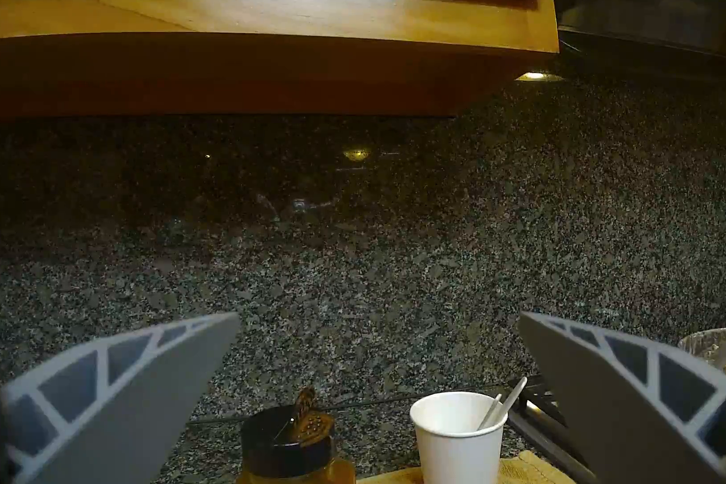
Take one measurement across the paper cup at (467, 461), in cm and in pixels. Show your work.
Physical size ~ 6.9 cm
Endpoints: (421, 470), (499, 455)
Size in the image = sqrt((499 - 421)**2 + (470 - 455)**2) = 79 px
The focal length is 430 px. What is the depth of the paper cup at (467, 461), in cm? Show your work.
Depth = focal length * physical size / size in the image = 430 * 6.9 / 79 = 37.6 cm
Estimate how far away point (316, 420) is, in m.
0.253
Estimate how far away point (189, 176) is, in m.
0.615
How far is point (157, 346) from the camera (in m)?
0.085
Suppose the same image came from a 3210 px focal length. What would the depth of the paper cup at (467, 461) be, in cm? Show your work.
Depth = focal length * physical size / size in the image = 3210 * 6.9 / 79 = 280.4 cm
